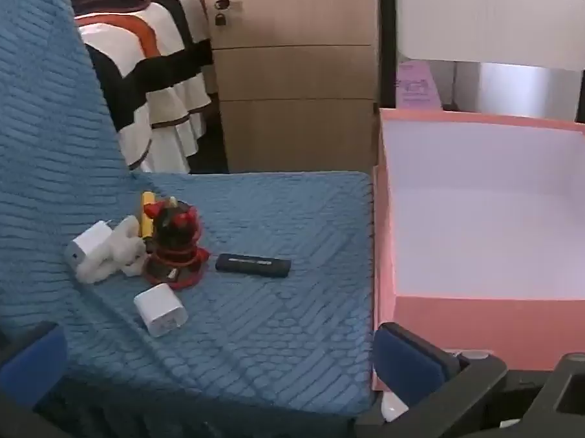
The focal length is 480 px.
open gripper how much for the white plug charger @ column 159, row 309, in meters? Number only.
0.044
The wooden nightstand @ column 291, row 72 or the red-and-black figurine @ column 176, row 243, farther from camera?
wooden nightstand
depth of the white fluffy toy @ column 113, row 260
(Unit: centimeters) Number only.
56.7
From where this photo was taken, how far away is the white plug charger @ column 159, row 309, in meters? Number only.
0.485
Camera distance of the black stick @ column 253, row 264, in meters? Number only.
0.541
